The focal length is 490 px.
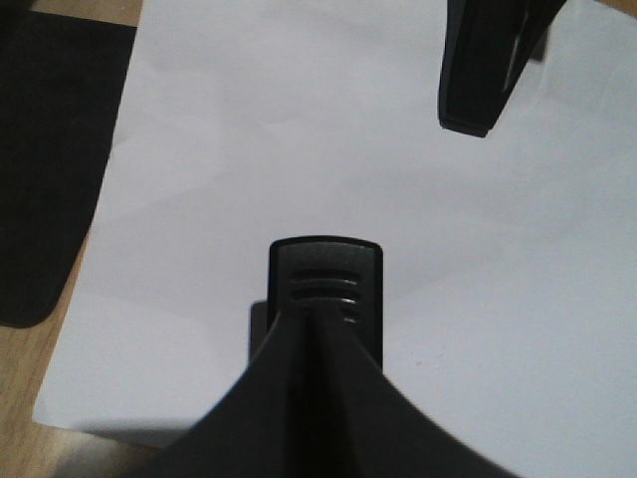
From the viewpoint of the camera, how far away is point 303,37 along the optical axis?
28.3 centimetres

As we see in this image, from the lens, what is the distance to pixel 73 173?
245 millimetres

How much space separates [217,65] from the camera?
0.900 feet

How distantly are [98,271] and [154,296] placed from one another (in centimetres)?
2.9

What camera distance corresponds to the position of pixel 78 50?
0.28 metres

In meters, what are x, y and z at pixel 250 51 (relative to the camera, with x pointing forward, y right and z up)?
(0.279, -0.031, 0.094)

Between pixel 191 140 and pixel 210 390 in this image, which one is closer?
pixel 210 390

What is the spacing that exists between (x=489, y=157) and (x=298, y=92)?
0.344ft

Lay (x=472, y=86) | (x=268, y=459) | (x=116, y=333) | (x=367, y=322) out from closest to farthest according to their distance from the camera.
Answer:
(x=268, y=459), (x=367, y=322), (x=472, y=86), (x=116, y=333)

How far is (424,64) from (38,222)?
21.4 cm

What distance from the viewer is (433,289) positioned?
0.22m

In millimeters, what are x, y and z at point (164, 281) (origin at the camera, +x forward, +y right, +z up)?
(224, -64, -29)

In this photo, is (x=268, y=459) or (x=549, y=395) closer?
(x=268, y=459)

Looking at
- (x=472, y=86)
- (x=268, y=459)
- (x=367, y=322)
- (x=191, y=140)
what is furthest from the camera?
(x=191, y=140)

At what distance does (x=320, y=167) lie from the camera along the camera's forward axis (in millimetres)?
245

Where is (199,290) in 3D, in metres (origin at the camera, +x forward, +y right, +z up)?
(0.222, -0.048, -0.033)

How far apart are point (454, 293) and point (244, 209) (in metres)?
0.10

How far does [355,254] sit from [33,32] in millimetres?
252

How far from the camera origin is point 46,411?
20.1cm

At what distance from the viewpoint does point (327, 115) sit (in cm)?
25.9

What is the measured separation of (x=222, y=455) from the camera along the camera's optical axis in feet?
0.20

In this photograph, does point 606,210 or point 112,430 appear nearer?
point 112,430

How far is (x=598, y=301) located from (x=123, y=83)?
0.26m
